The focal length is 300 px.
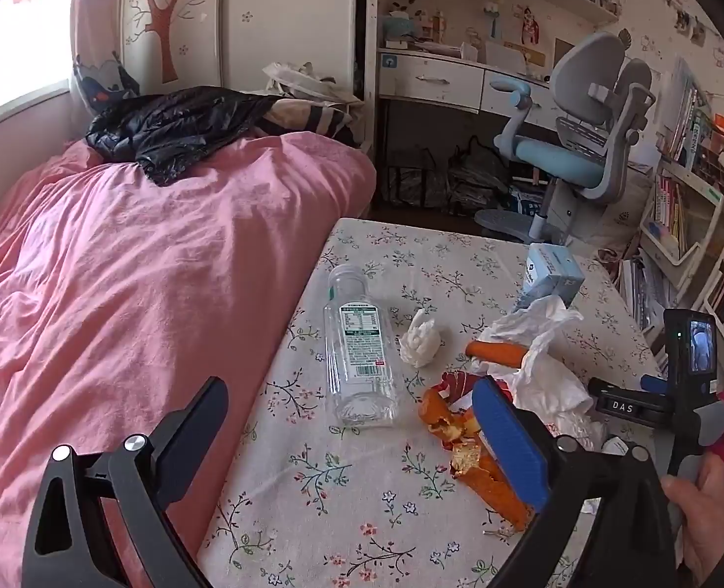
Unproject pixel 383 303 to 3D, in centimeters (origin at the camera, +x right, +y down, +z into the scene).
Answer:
(2.5, 1.1, 34.4)

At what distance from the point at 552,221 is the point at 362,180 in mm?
1047

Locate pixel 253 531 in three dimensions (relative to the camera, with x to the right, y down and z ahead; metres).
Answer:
(-0.072, 0.162, 0.151)

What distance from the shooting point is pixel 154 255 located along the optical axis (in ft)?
0.92

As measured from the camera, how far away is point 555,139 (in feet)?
3.27

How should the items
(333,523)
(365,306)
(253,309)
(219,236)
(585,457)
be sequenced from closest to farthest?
1. (585,457)
2. (333,523)
3. (365,306)
4. (253,309)
5. (219,236)

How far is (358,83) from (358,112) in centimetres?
14.1

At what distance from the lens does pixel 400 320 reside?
0.33 m

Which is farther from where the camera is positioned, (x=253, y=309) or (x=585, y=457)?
(x=253, y=309)

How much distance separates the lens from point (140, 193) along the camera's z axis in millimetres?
418

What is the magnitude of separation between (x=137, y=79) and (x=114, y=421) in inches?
65.14

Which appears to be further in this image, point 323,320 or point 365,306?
point 323,320

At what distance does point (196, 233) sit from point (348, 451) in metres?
0.30

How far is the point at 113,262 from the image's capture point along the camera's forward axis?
0.27 m

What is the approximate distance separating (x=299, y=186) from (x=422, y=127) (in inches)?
53.09

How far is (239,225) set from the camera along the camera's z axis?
0.35 meters

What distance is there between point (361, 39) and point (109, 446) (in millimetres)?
1306

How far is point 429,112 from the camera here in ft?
4.75

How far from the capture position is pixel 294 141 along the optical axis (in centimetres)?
60.3

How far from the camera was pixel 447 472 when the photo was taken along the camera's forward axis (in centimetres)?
20.1

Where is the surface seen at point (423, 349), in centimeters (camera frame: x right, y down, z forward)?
(5.8, 5.3, 28.1)

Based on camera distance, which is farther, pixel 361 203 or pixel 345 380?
pixel 361 203

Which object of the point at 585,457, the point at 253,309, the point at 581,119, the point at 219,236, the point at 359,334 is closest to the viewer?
the point at 585,457
